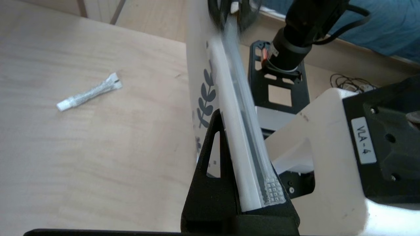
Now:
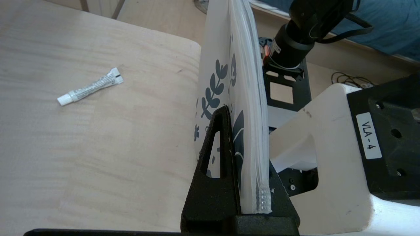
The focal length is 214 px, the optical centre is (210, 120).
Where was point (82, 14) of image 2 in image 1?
[81, 20]
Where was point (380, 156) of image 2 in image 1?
[374, 160]
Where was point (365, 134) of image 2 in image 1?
[360, 139]
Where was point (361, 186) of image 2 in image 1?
[357, 190]
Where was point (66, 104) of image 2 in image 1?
[65, 109]
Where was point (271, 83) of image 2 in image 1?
[269, 86]
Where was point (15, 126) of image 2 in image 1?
[14, 132]
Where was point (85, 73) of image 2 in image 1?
[84, 78]
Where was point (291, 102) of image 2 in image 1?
[289, 104]
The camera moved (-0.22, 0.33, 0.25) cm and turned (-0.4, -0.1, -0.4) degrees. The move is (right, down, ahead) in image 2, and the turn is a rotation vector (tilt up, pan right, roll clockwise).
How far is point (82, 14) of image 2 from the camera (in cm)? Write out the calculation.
Match in image 1: (81, 20)
Lens distortion: small
With the camera's turn undone = (81, 20) rotated by (0.4, 0.1, 0.4) degrees = (82, 17)
Disparity in y = 17 − 14 = 3 px, too small to triangulate
Depth by eye ≈ 30.2 cm
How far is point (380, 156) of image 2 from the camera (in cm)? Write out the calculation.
Match in image 1: (374, 160)
Lens distortion: small
With the camera's turn undone = (374, 160) rotated by (0.4, 0.1, 0.4) degrees = (374, 160)
Disparity in x = 374 − 380 = -6 px, too small to triangulate
Depth by eye ≈ 15.9 cm
